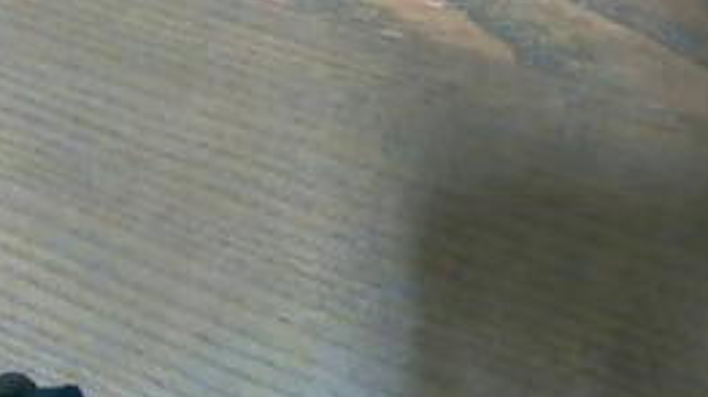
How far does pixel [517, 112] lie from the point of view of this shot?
19.9 cm
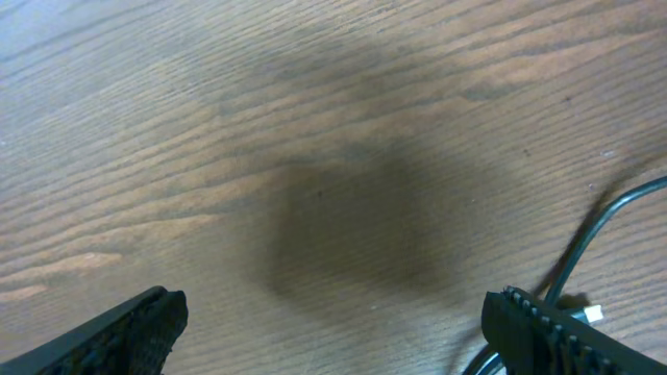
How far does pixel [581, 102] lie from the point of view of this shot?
18.3 cm
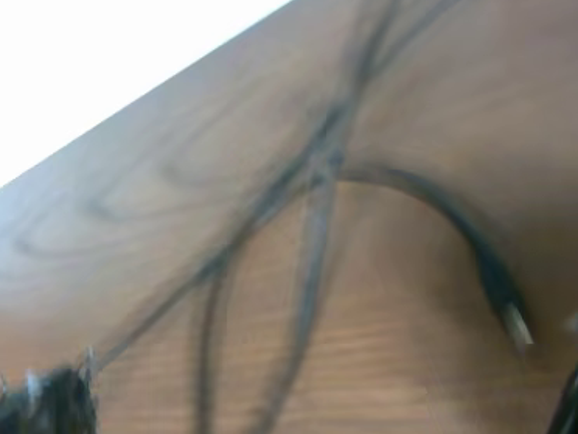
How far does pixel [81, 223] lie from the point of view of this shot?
40.3 cm
